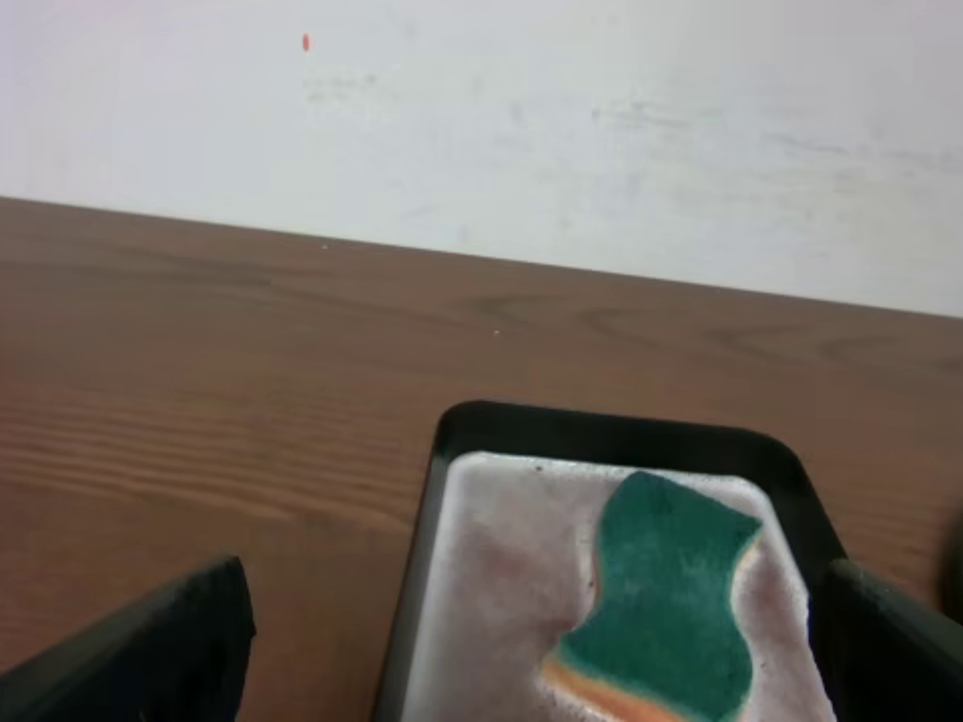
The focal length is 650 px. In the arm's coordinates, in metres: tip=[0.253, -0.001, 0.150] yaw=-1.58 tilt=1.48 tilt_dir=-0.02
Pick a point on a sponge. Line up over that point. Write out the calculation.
Sponge: at (673, 582)
Where the gripper would land: below the picture
Gap right in the picture ≈ 0.077 m
Gap up in the picture ≈ 0.120 m
Picture right, in the arm's axes = (cos(yaw), sin(yaw)) = (cos(-1.58), sin(-1.58)) = (-0.009, -1.000)
Picture up, in the arm's axes = (-sin(yaw), cos(yaw)) = (1.000, -0.009)
Move = gap right × picture right + gap up × picture up = 0.077 × (-0.009, -1.000) + 0.120 × (1.000, -0.009) = (0.119, -0.078) m
New position = tip + move = (0.253, -0.001) + (0.119, -0.078) = (0.372, -0.079) m
Length of the move = √(0.119² + (-0.078)²) = 0.142 m
Lined up before the move (within 0.02 m)? 0.142 ≥ 0.02, so no
